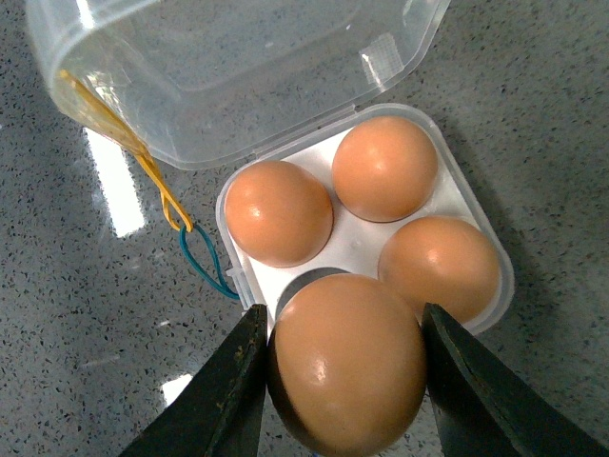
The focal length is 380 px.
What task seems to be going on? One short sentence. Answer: An egg is being moved into or out of a plastic carton.
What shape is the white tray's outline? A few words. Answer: Square with rounded corners
How long would a straight line from the orange-brown egg near (x=347, y=361) to the box near (x=362, y=243) be? Tell me briefly. Answer: Best guess: 76 millimetres.
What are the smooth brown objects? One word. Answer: Eggs
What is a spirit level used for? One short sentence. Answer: It is used to check whether a surface is level or plumb.
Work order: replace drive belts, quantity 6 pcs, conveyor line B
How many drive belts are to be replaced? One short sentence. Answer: The work order calls for 6 drive belts.
